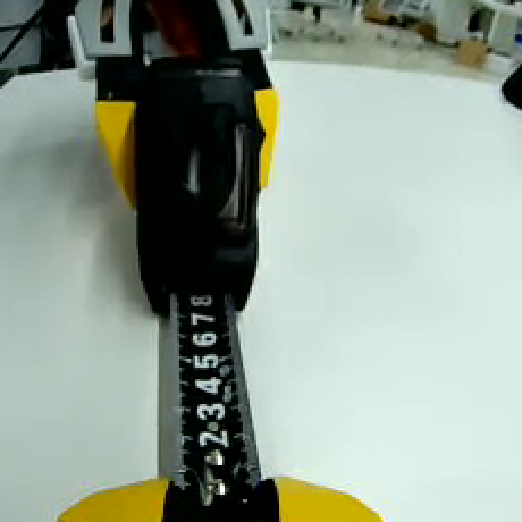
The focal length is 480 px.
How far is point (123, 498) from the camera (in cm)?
8.8
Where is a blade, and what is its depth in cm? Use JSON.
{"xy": [207, 457], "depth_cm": 11.5}
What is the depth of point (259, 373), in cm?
17.4
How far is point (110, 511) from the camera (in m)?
0.08
